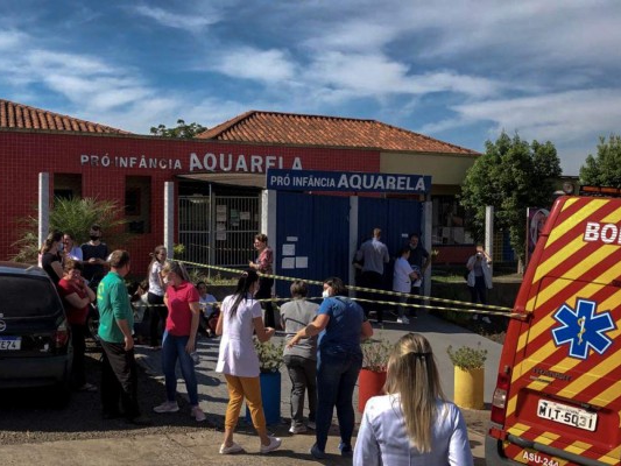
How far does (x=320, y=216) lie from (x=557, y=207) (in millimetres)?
9148

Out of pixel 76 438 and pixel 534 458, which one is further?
pixel 76 438

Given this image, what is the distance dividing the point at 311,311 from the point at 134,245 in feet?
45.6

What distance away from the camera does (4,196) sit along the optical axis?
19.3 m

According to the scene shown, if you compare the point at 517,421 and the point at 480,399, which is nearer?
the point at 517,421

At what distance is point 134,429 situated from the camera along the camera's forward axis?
763 cm

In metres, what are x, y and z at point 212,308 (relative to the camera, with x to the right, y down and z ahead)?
(-1.58, 1.22, 12.36)

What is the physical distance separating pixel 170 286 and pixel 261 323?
135 centimetres

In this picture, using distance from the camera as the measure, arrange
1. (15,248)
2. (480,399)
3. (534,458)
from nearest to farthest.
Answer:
(534,458) < (480,399) < (15,248)

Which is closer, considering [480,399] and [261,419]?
[261,419]

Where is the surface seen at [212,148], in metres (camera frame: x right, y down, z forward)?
(-2.80, -2.42, 21.91)

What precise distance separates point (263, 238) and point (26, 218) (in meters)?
9.19

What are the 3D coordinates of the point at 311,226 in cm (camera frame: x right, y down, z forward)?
(2, -12, 1463)

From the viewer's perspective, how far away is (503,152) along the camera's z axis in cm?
2521

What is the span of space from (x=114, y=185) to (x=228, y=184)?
3.58 m

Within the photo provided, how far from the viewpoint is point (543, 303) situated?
555cm

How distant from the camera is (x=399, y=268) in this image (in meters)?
14.7

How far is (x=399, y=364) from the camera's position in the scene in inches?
137

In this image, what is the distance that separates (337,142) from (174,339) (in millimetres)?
19022

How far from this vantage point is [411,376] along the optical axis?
3.45 metres

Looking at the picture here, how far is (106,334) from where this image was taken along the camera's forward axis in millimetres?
7676

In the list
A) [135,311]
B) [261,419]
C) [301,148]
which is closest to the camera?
[261,419]

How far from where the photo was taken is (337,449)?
7333mm
